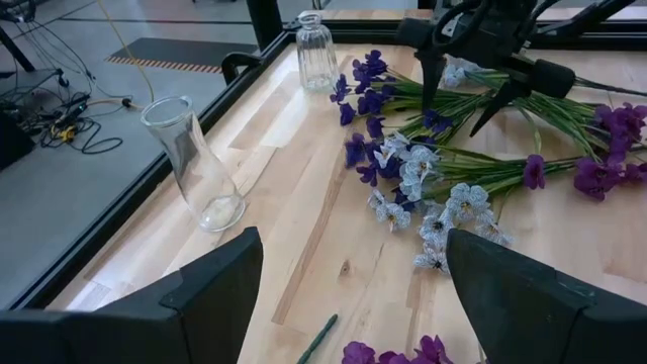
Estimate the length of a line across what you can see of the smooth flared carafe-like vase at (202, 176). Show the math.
Real span ≈ 15.2 cm
Opposite edges: (160, 100), (230, 227)
Span in the image = √((230 - 160)² + (227 - 100)²) = 145 px
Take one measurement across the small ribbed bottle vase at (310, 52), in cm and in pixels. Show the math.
Real span ≈ 5.9 cm
Opposite edges: (297, 54), (334, 50)
Span in the image = √((334 - 297)² + (54 - 50)²) = 37 px
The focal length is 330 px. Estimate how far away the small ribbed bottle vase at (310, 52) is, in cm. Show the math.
Distance = focal length × real span / span in the image = 330 × 5.9 / 37 = 52.6 cm
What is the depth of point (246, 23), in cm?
332.0
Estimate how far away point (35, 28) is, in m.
3.656
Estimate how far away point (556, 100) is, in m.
0.398
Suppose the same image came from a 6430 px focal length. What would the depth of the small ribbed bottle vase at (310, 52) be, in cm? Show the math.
Distance = focal length × real span / span in the image = 6430 × 5.9 / 37 = 1025.3 cm
